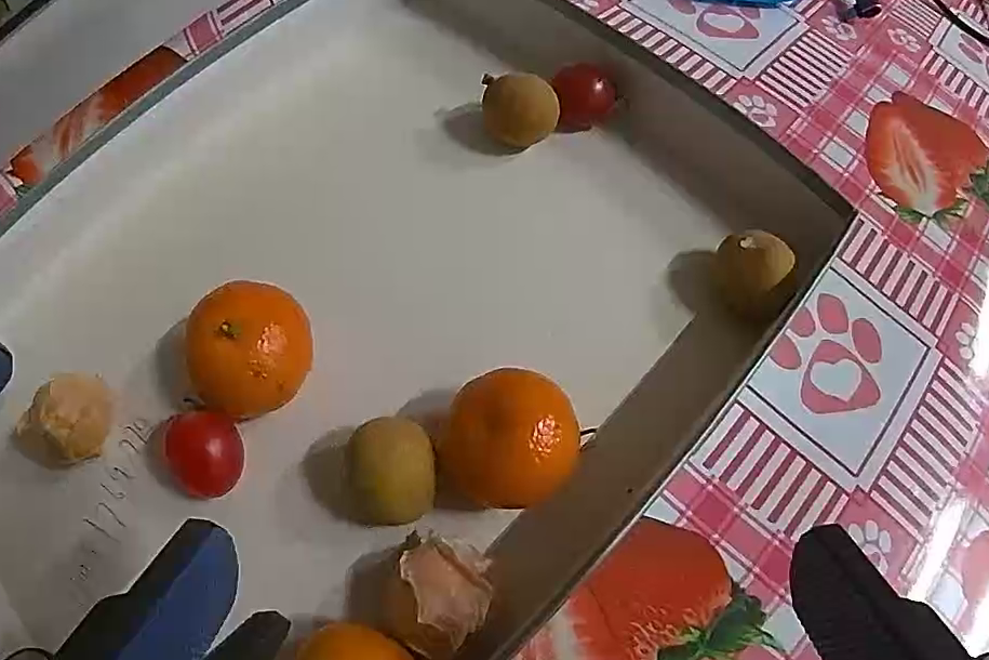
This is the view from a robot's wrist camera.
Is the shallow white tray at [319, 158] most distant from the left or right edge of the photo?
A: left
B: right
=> B
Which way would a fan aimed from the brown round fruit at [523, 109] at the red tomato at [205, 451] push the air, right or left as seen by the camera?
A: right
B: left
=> B
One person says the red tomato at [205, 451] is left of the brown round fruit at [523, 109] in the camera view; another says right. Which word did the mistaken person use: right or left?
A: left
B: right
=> B
